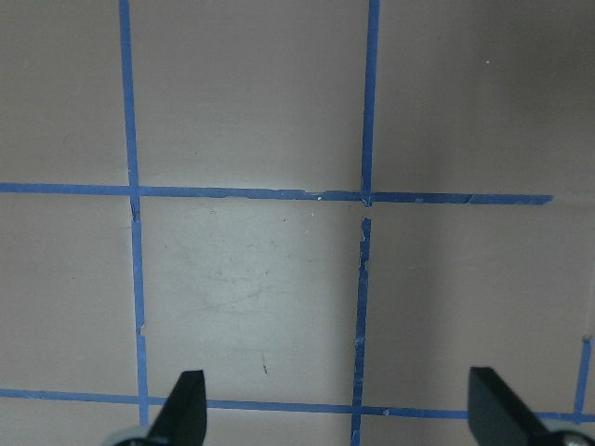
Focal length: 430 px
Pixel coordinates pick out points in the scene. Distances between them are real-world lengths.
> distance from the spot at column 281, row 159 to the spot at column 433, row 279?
0.224 m.
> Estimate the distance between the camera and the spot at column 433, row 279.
0.502 m.
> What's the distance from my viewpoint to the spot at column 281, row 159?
0.485 m.
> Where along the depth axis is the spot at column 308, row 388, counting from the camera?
0.534 m.
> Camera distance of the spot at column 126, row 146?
0.490 m.
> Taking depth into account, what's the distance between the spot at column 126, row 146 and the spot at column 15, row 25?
0.176 m.
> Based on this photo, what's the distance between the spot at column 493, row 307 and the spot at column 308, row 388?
0.243 m.
